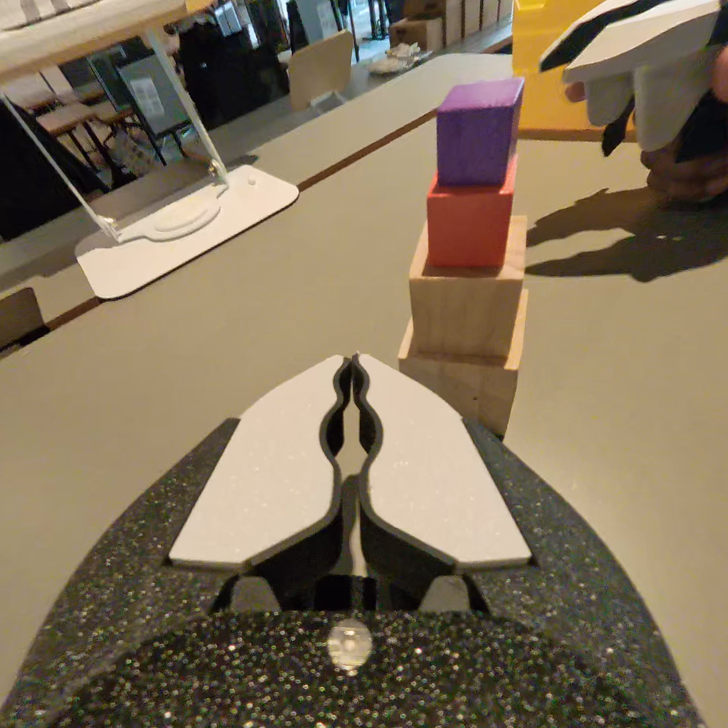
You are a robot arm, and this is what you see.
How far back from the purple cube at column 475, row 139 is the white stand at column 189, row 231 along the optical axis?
10.8 in

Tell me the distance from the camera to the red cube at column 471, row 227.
4.9 in

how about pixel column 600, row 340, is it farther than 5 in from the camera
yes

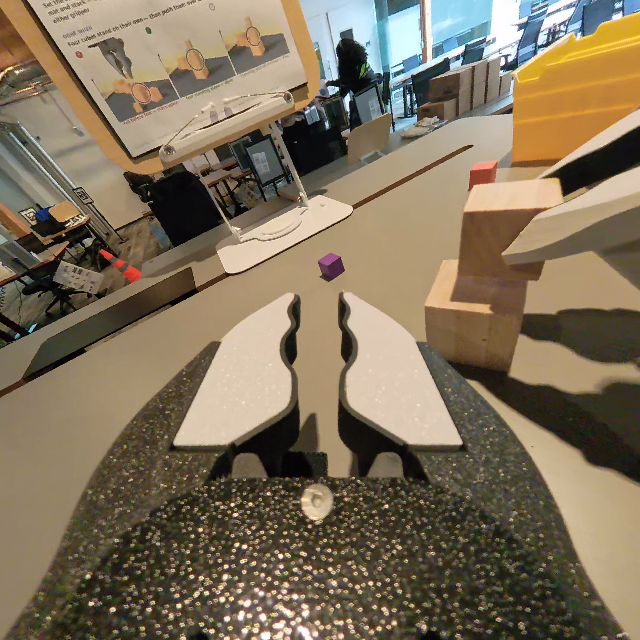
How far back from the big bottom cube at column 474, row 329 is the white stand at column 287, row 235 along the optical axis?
10.7 in

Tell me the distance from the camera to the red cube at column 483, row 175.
13.5 in

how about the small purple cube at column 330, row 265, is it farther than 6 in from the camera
yes

